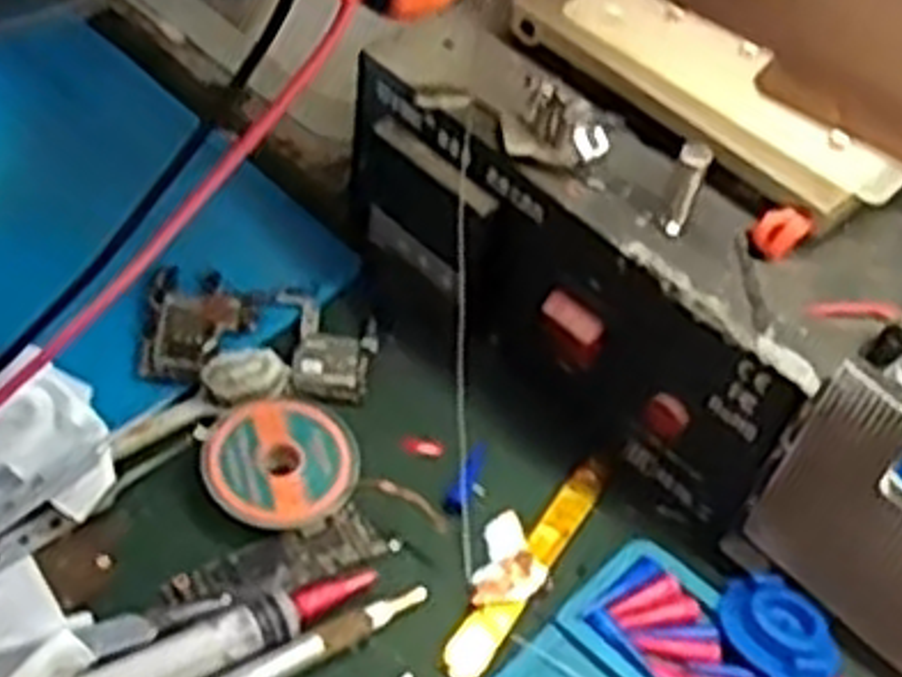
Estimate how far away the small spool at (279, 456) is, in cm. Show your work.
Edges: (198, 464), (361, 464)
Real size ≈ 4.9 cm
Size in the image = 361 − 198 = 163 px
Focal length ≈ 1320 px
Distance from the camera = focal length × real size ÷ size in the image = 1320 × 4.9 ÷ 163 = 39.7 cm
